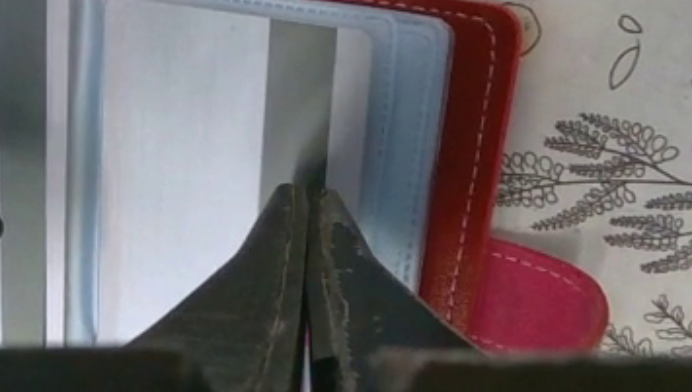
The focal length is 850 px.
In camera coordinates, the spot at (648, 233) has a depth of 0.142 meters.
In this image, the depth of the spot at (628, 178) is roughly 0.141 meters.
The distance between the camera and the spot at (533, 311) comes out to 0.151 meters.
